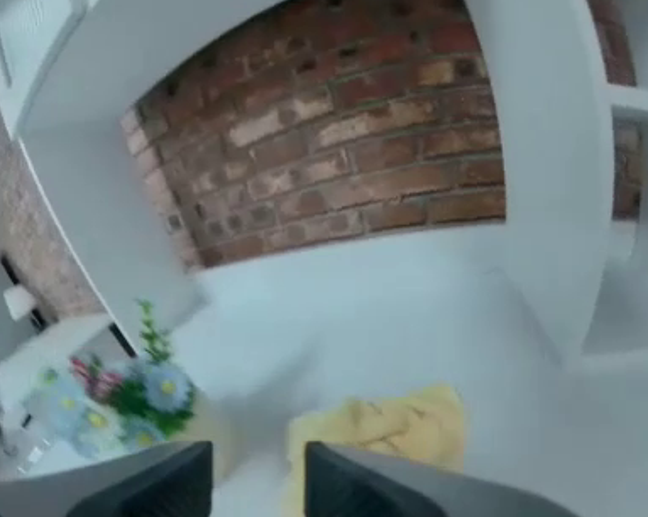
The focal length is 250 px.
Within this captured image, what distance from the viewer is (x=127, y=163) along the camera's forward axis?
489 millimetres

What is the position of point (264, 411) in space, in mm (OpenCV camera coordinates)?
(-65, 182, 265)

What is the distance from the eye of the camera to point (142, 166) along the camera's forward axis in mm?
591

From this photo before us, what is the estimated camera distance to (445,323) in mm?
350

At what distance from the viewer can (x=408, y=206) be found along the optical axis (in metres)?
0.512

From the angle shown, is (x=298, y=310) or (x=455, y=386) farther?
(x=298, y=310)

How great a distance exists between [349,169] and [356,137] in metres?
0.060

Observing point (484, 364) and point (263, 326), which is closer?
point (484, 364)

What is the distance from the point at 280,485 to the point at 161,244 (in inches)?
22.88

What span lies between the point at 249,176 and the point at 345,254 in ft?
0.892

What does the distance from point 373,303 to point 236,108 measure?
0.469m

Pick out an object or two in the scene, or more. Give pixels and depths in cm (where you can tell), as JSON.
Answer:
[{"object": "pot", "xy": [119, 396]}, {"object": "brick wall", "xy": [383, 122], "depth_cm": 46.4}, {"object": "cloth", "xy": [383, 433]}]

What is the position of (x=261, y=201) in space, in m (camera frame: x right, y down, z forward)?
(-0.136, -0.130, 0.572)

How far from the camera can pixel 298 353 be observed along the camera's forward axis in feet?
1.174

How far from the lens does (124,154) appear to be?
48.2 cm

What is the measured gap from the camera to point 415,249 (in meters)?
0.462

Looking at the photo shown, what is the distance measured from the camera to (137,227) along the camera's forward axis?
49.2 centimetres

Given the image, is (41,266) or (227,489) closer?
(227,489)
